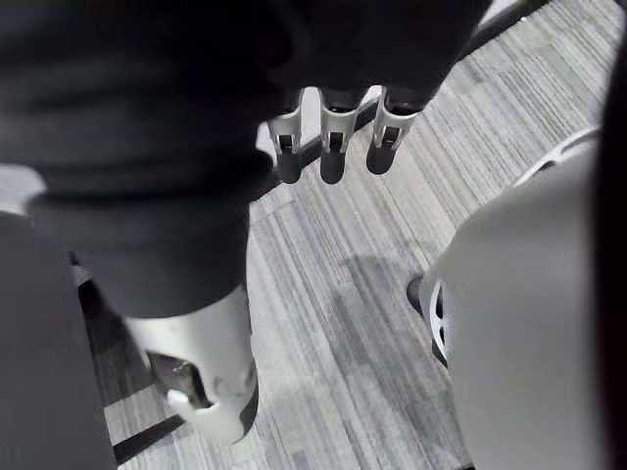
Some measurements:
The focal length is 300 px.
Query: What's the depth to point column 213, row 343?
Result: 8.1 centimeters
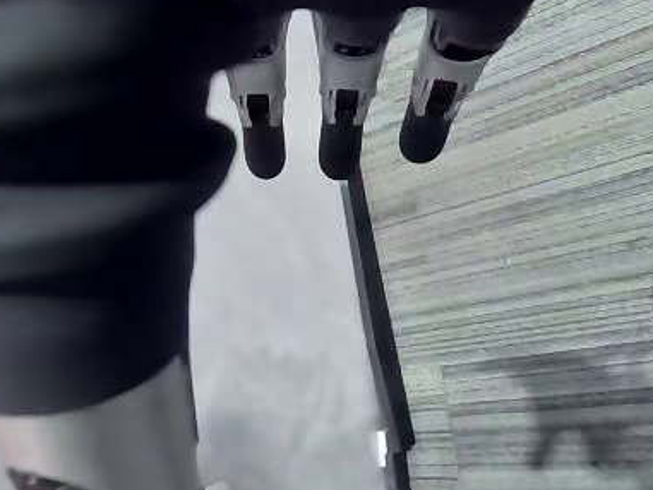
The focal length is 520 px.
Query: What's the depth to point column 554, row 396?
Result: 62.0 centimeters
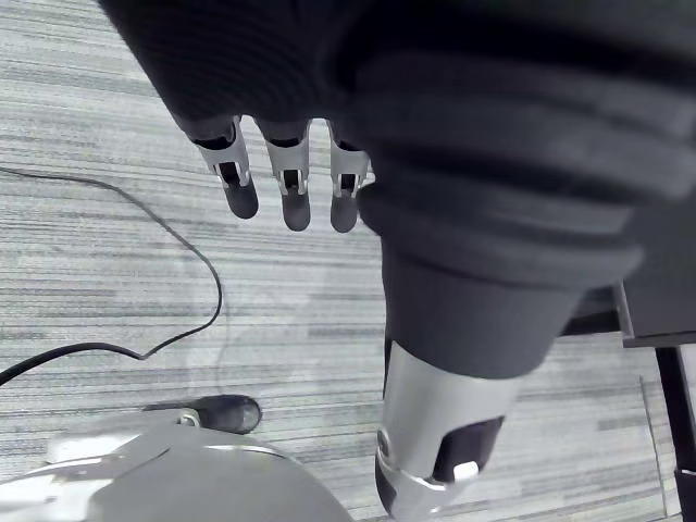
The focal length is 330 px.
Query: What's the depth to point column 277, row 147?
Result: 13.3 centimeters
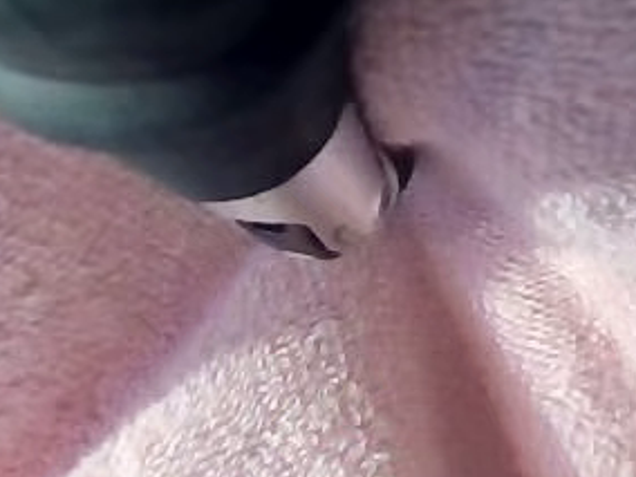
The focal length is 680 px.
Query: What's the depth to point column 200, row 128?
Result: 7.8 centimeters
